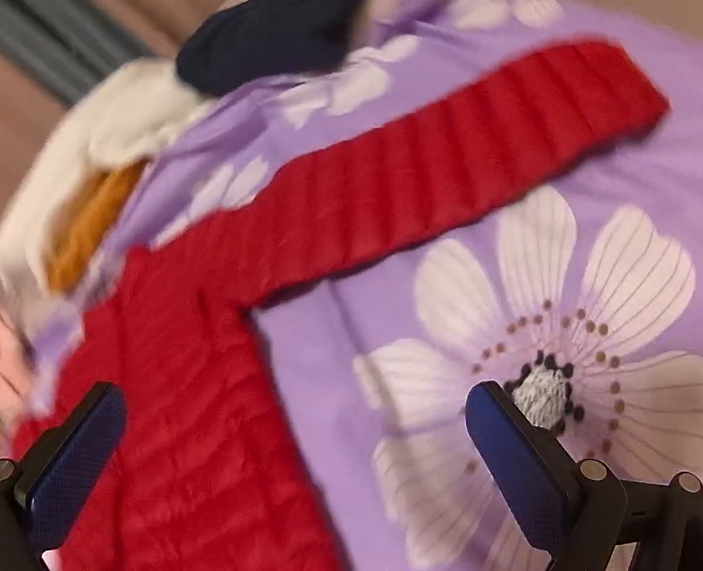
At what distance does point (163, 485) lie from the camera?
255mm

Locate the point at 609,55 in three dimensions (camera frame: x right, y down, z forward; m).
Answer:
(0.217, -0.178, 0.236)

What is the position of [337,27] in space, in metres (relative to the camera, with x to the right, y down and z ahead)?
(-0.009, -0.339, 0.453)

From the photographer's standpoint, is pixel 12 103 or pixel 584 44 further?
pixel 12 103

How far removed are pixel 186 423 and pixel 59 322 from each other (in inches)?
23.27

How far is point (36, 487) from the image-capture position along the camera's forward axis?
0.055 meters

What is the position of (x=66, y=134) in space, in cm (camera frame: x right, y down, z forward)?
(-50.8, -27.2, 55.6)

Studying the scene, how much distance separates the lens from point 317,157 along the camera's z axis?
342mm

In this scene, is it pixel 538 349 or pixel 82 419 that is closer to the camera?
pixel 82 419

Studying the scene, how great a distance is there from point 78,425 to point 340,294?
0.213 meters

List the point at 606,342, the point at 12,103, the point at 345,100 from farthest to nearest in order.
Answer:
the point at 12,103 > the point at 345,100 > the point at 606,342

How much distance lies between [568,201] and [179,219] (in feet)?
1.619

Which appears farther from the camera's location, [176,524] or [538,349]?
[176,524]

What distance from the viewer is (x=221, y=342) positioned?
0.301 metres

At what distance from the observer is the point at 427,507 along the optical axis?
0.171 metres

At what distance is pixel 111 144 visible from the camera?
1.818 feet

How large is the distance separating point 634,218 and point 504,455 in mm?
170

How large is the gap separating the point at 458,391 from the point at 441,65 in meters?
0.310

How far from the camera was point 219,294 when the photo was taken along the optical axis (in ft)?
1.080

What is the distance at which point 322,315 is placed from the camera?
0.279 metres

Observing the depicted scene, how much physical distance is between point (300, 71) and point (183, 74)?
0.223 metres

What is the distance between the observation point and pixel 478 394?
0.108 m

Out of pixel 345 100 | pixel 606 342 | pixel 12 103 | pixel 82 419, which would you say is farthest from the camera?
pixel 12 103
